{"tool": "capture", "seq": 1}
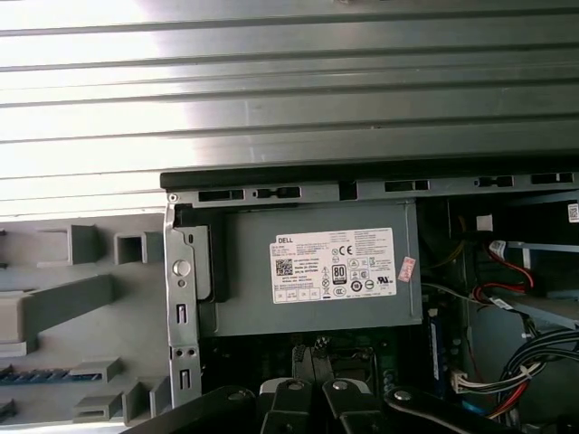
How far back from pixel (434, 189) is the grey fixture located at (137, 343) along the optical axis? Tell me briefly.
That's about 15.1 cm.
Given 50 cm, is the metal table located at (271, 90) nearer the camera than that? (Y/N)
Y
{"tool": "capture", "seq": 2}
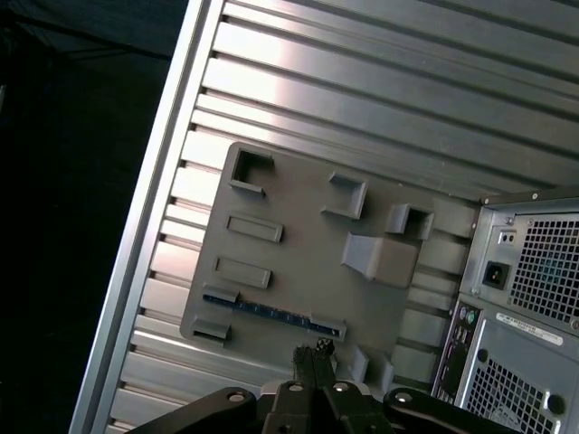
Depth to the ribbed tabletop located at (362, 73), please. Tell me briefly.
37.4 cm or so.
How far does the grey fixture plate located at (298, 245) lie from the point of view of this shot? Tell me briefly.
About 36.6 cm from the camera.
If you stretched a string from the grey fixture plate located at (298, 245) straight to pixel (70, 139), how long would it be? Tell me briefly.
That's roughly 113.9 cm.
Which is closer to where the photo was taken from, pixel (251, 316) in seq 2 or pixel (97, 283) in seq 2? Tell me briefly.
Pixel (251, 316) in seq 2 is in front.
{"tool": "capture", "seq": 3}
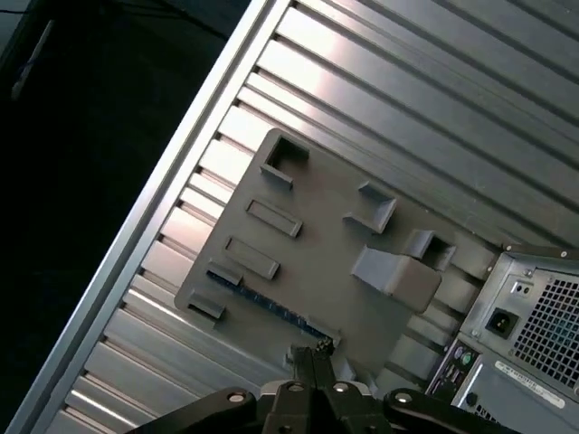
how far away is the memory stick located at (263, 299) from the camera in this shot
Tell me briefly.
Maybe 34.9 cm.
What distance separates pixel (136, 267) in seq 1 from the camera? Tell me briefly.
It's 37.1 cm away.
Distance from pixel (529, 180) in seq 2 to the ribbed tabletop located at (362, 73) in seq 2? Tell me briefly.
Best guess: 21.1 cm.
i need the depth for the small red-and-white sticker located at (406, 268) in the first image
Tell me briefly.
I'd say 22.5 cm.
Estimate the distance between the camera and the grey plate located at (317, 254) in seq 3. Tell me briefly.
36.0 cm or so.
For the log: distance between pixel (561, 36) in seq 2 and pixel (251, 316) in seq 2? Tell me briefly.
They're about 44.0 cm apart.
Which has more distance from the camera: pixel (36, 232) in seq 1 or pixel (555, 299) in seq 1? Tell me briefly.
Pixel (36, 232) in seq 1 is more distant.
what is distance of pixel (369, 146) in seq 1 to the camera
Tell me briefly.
Somewhere near 38.4 cm.
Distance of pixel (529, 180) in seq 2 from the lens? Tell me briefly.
37.7 cm from the camera.
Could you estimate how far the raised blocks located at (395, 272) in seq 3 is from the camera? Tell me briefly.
Around 22.5 cm.
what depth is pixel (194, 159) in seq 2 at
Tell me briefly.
Estimated at 37.3 cm.
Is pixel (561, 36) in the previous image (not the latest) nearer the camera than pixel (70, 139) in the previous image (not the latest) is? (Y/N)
Y
